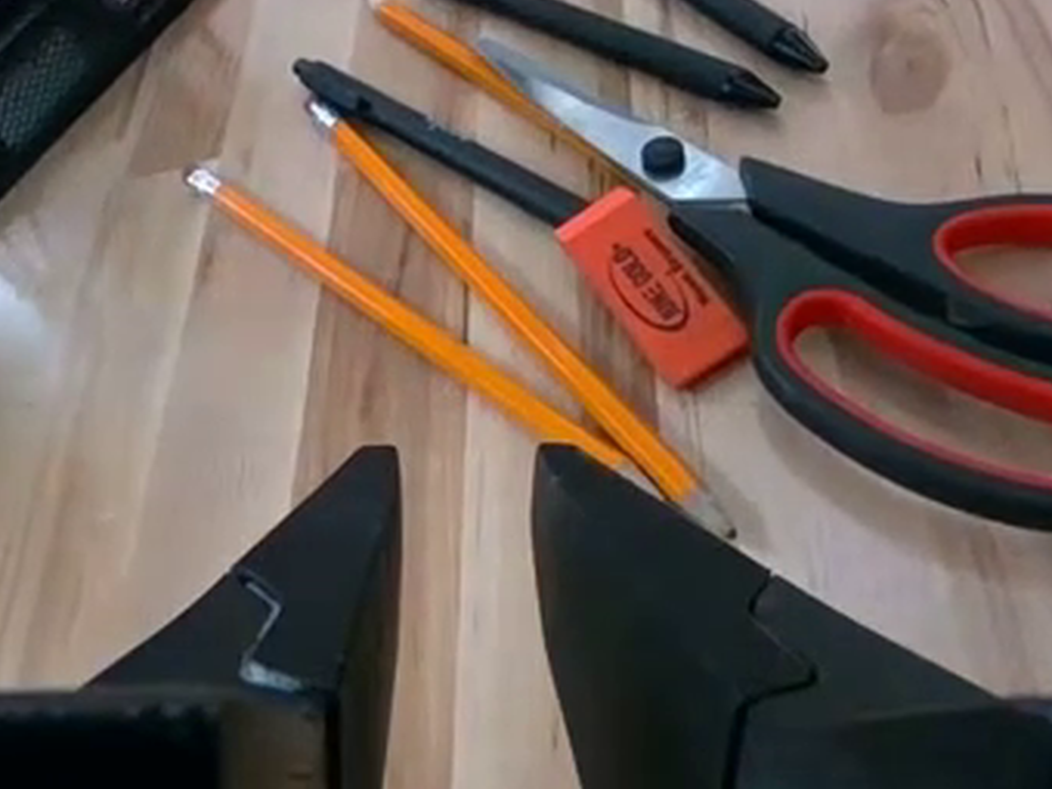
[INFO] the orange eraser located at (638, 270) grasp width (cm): 2.0
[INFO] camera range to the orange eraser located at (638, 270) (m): 0.227
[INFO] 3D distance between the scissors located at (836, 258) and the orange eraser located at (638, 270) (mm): 41
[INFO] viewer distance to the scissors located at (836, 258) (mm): 207
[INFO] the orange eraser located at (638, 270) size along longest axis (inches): 1.9
